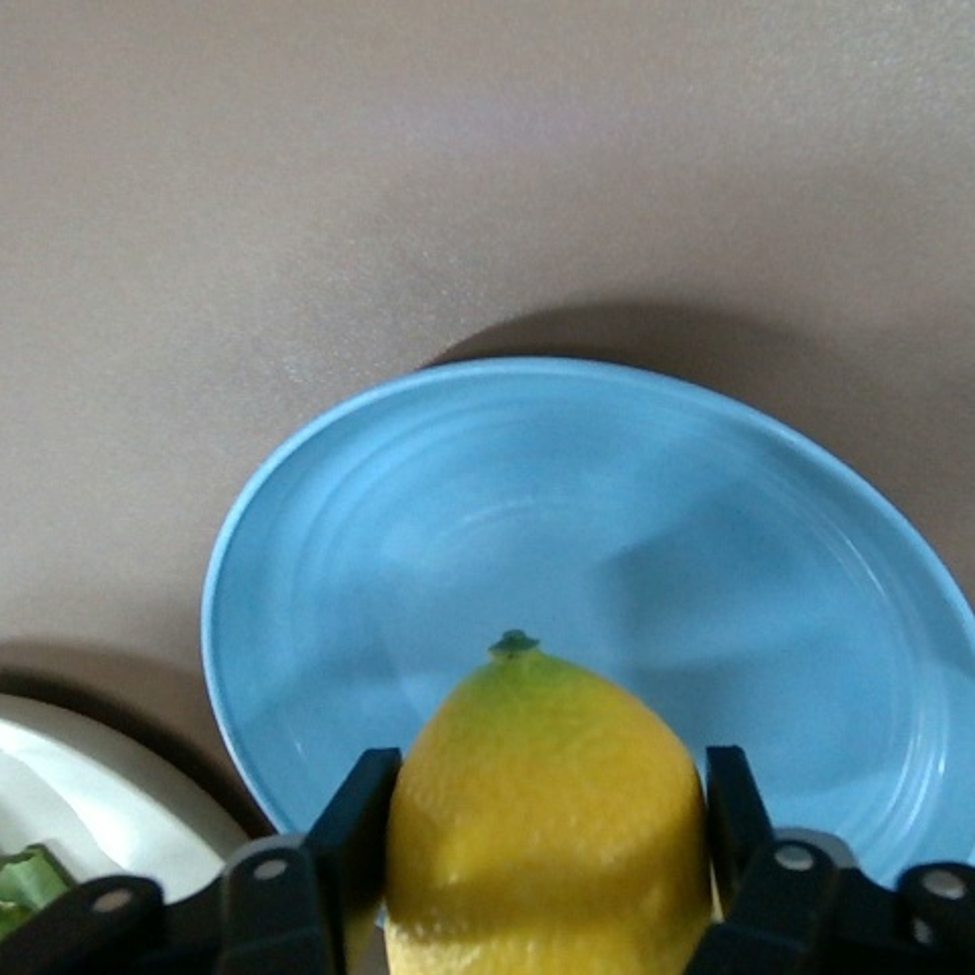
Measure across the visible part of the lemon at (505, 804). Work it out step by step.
True size ≈ 5.2 cm
Edges: (391, 804), (703, 804)
Size in pixels = 703 − 391 = 312 px
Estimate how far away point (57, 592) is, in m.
0.26
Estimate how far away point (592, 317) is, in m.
0.18
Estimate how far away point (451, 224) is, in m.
0.18
